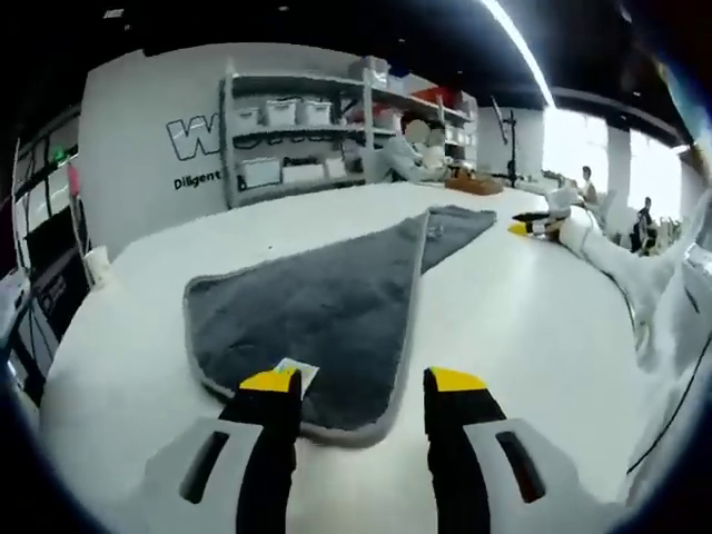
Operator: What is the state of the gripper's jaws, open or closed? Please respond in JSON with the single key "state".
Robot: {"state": "open"}
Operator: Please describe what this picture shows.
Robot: A gripper with yellow-tipped fingers is positioned over a white table on which a dark grey cloth lies, with storage shelves and several people in the background.
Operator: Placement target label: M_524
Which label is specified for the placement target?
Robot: M_524
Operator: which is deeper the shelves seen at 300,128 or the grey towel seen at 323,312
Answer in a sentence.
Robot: The shelves lie farther out.
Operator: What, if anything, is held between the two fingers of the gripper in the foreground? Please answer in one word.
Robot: Nothing
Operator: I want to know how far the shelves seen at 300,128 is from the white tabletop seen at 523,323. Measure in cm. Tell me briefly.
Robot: About 224.2 cm apart.
